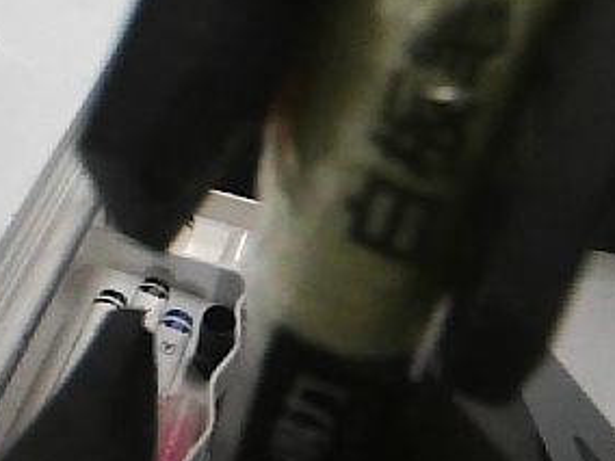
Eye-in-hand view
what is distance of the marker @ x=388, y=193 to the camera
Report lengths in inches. 2.8
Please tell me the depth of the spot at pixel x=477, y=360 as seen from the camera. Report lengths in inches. 2.9
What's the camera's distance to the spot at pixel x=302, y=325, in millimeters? 79
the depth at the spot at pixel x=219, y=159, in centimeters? 7.8
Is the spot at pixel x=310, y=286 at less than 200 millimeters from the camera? yes
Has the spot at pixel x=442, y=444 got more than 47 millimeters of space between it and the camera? yes
